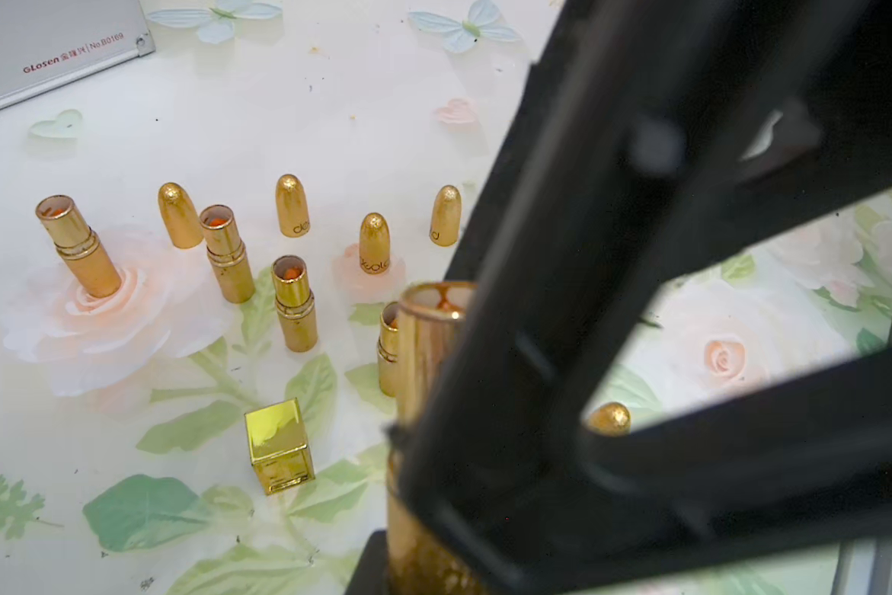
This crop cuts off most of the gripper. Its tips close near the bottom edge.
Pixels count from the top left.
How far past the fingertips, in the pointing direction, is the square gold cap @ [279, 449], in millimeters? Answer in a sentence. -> The remaining forward travel before the fingers are even with the square gold cap @ [279, 449] is 101 millimeters.
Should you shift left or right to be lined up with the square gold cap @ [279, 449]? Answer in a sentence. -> In this image, the square gold cap @ [279, 449] sits on the gripper's left.
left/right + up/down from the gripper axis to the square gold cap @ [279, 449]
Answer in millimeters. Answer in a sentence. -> In the gripper frame, pointing the fingers straight at the square gold cap @ [279, 449] calls for a shift of 73 millimeters left and 75 millimeters down.
